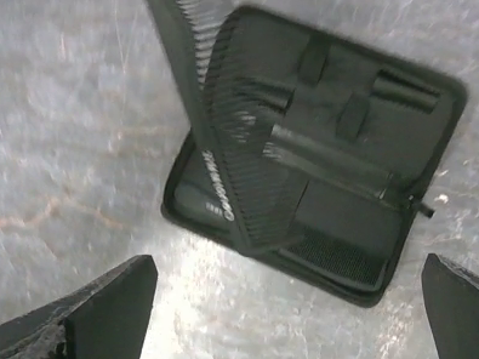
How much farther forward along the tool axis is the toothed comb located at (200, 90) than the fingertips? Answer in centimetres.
6
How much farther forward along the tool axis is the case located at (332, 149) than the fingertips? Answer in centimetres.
23
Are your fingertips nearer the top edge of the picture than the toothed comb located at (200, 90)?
no
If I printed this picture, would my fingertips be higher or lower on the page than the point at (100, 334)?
higher
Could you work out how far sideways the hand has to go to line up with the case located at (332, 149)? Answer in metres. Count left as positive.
-0.04
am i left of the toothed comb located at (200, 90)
no
